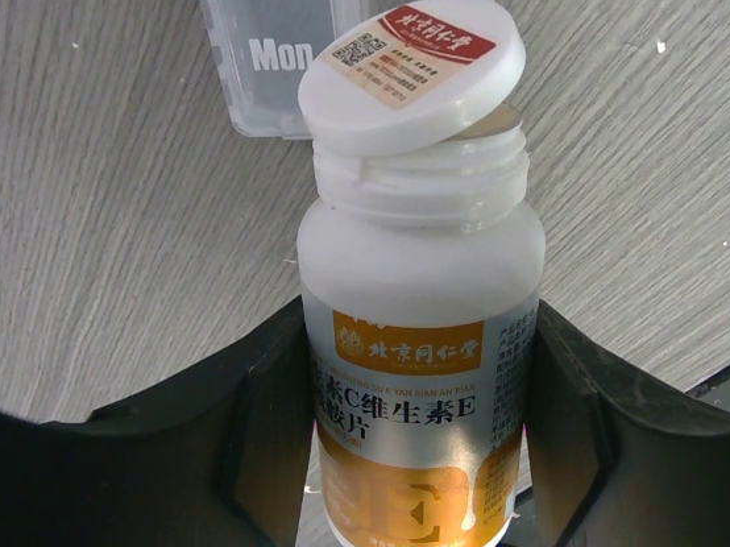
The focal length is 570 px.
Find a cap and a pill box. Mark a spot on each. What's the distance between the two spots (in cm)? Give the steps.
Cap: pixel (417, 73), depth ≈ 8.9 cm
Pill box: pixel (278, 46), depth ≈ 11.7 cm
Gap in the image plane ≈ 3.2 cm
Depth gap = 11.7 - 8.9 = 2.8 cm
Straight-line distance = √(gap in the image plane² + depth gap²) = √(3.2² + 2.8²) = 4.3 cm
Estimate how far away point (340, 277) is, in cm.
9.7
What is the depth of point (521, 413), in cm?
12.1
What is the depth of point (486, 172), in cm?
9.3
